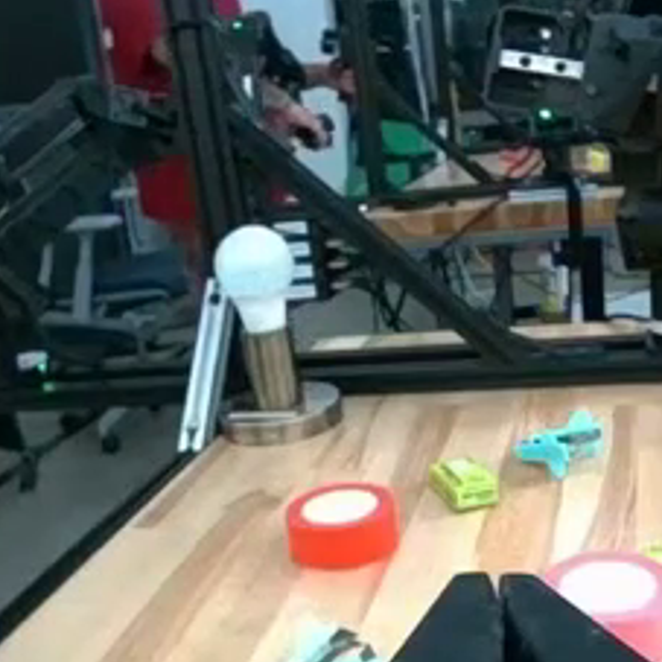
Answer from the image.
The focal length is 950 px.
The range from the camera to the red tape roll @ (342, 517) is 52.3cm.
Edge to edge, the red tape roll @ (342, 517) spans 6.0cm.
